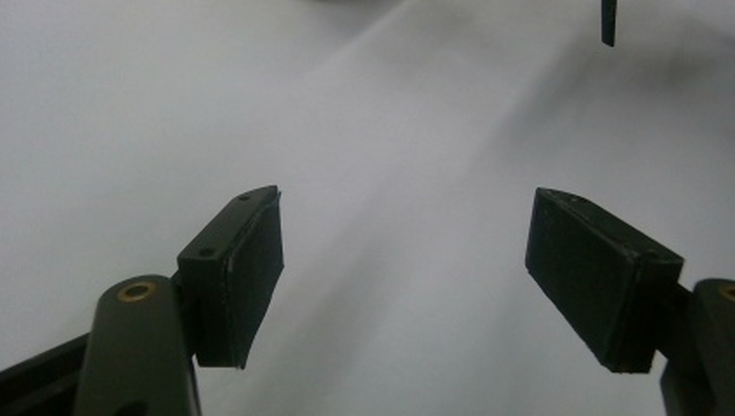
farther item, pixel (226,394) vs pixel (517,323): pixel (517,323)
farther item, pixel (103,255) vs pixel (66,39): pixel (66,39)
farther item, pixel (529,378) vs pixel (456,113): pixel (456,113)
